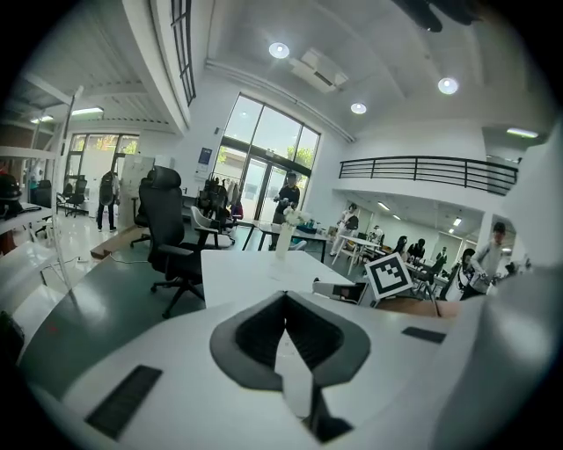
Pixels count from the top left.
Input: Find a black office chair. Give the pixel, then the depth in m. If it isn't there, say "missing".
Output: (167,228), 0.82 metres
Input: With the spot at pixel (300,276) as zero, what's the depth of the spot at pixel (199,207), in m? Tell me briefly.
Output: Approximately 2.52 metres.
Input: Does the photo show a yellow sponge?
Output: no
